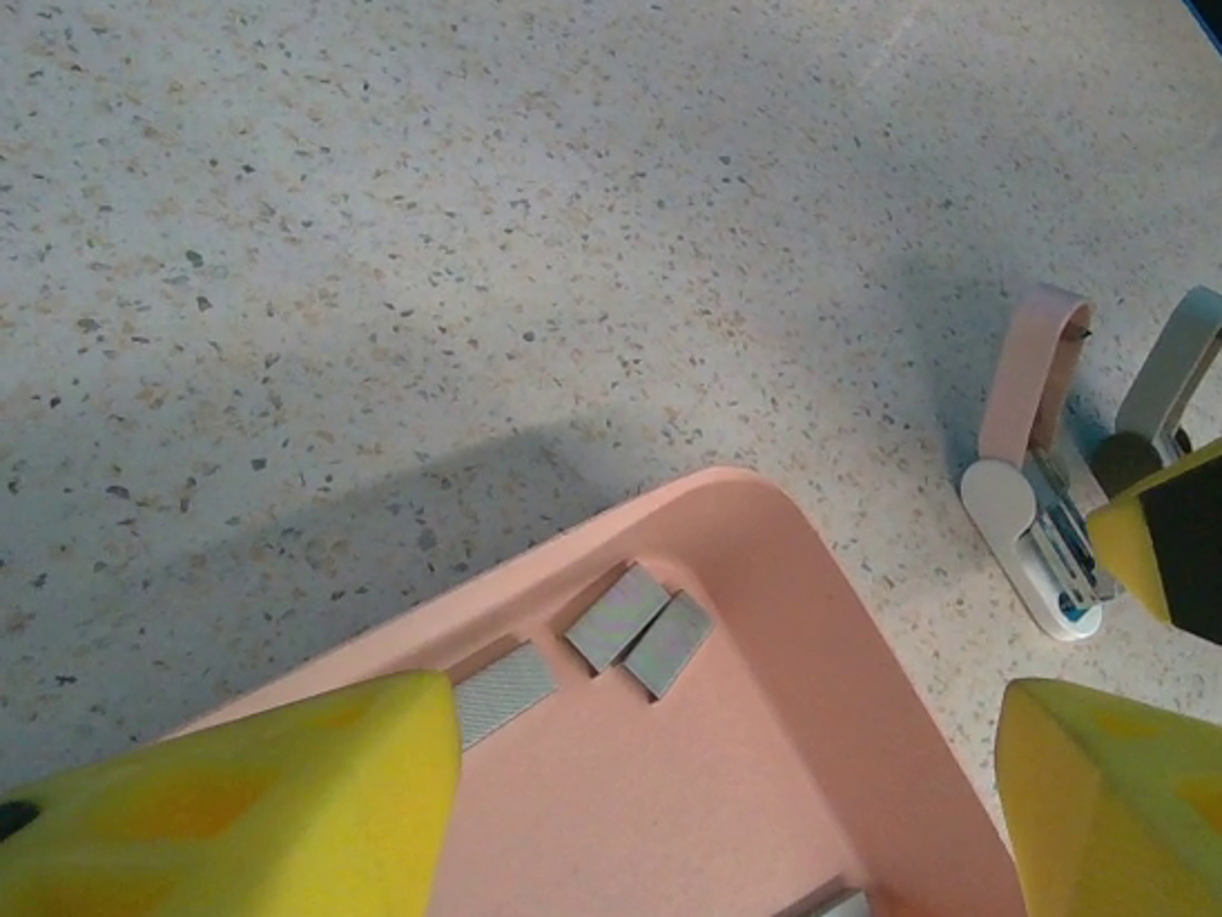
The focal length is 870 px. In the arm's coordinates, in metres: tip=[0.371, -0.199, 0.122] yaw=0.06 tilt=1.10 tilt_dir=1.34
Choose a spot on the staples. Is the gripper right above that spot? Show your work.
Staples: pixel (618, 614)
Spot straight below the gripper: (460, 815)
Error right in the picture ≈ 0.029 m
Error up in the picture ≈ 0.045 m
Picture right, in the arm's axes = (cos(yaw), sin(yaw)) = (cos(0.06), sin(0.06)) = (0.998, 0.060)
Picture up, in the arm's axes = (-sin(yaw), cos(yaw)) = (-0.060, 0.998)
Move = error right × picture right + error up × picture up = 0.029 × (0.998, 0.060) + 0.045 × (-0.060, 0.998) = (0.026, 0.047) m
Target = tip + move = (0.371, -0.199) + (0.026, 0.047) = (0.397, -0.152) m
Length of the move = √(0.026² + 0.047²) = 0.054 m
Lined up (within 0.02 m)? 0.054 ≥ 0.02, so no
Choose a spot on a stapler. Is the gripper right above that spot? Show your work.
Stapler: pixel (1040, 507)
Spot straight below the gripper: (460, 815)
Error right in the picture ≈ 0.160 m
Error up in the picture ≈ 0.097 m
Picture right, in the arm's axes = (cos(yaw), sin(yaw)) = (cos(0.06), sin(0.06)) = (0.998, 0.060)
Picture up, in the arm's axes = (-sin(yaw), cos(yaw)) = (-0.060, 0.998)
Move = error right × picture right + error up × picture up = 0.160 × (0.998, 0.060) + 0.097 × (-0.060, 0.998) = (0.154, 0.106) m
Target = tip + move = (0.371, -0.199) + (0.154, 0.106) = (0.525, -0.093) m
Length of the move = √(0.154² + 0.106²) = 0.187 m
Lined up (within 0.02 m)? 0.187 ≥ 0.02, so no
